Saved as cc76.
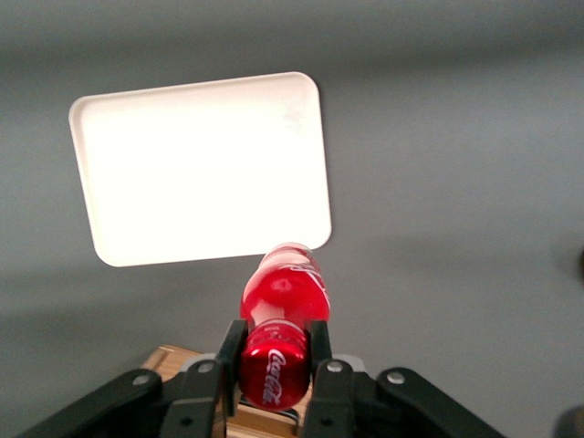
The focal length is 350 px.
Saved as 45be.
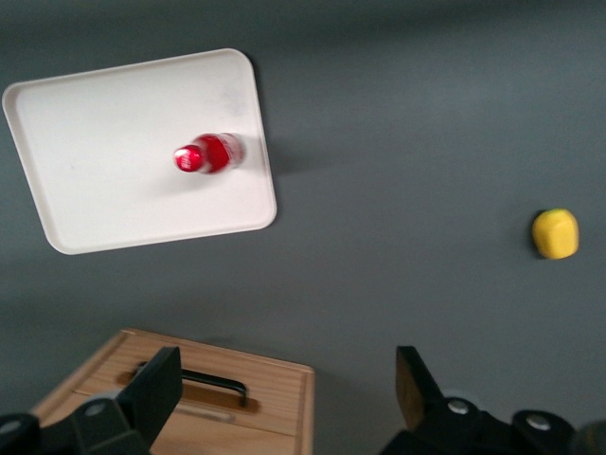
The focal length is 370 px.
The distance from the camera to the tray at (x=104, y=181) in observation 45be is 56.7 centimeters.
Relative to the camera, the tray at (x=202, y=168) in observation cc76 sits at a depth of 54.2 centimeters.
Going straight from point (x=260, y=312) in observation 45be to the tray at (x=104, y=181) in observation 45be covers 32.5 centimeters.
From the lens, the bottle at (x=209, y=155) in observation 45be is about 41.0 centimeters away.
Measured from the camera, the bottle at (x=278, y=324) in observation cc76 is 13.6 centimeters away.
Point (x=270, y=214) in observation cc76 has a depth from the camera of 54.9 centimeters.
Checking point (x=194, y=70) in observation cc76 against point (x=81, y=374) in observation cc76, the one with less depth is point (x=194, y=70) in observation cc76.
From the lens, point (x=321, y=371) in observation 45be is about 64.6 centimeters away.
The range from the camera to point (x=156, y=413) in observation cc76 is 8.0 centimeters.
